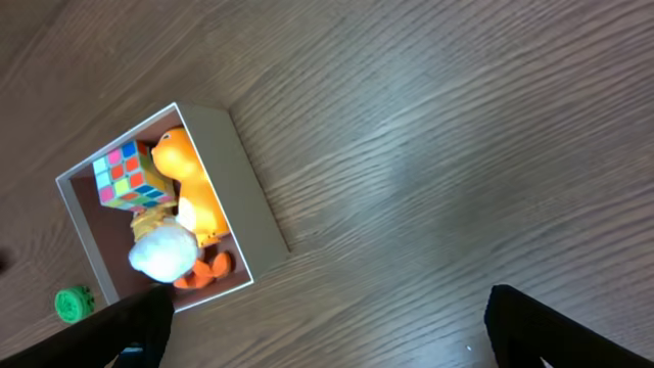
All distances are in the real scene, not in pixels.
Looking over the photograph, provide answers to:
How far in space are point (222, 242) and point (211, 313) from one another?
0.105 m

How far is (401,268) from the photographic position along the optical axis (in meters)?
0.366

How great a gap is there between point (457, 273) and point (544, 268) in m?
0.081

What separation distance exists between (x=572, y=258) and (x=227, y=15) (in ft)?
1.490

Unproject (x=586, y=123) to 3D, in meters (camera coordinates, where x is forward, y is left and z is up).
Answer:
(0.302, -0.241, 0.055)

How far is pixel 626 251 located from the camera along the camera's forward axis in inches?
11.92

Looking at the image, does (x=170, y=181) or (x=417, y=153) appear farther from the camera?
(x=170, y=181)

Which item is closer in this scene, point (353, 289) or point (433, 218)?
point (433, 218)

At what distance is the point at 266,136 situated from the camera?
39.6cm

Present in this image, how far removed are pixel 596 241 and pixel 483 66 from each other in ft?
0.645

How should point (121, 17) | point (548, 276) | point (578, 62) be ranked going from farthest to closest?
point (121, 17) > point (548, 276) > point (578, 62)

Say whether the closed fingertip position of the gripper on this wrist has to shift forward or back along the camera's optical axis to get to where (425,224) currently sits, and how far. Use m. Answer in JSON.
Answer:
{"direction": "forward", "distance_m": 0.258}

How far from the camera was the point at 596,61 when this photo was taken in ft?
0.967

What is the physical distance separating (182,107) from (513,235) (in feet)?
1.156

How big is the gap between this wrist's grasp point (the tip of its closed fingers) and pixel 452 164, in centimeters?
28.2

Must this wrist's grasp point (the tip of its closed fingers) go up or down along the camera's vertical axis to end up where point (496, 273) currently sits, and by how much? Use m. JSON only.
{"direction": "down", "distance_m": 0.058}

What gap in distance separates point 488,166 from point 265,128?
0.248 m

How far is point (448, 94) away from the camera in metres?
0.333

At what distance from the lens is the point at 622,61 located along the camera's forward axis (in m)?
0.289

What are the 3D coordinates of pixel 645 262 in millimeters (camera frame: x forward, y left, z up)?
(300, -293, -72)

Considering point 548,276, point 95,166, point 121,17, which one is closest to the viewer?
point 548,276

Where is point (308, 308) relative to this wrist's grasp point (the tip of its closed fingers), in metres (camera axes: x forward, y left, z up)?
(0.309, 0.019, -0.118)

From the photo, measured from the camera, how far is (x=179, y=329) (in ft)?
1.529

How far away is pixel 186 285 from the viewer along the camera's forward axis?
16.07 inches

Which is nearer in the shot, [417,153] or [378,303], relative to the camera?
[417,153]

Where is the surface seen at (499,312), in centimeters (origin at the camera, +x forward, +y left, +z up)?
(8.8, -4.7, -3.5)

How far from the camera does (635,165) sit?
0.967 feet
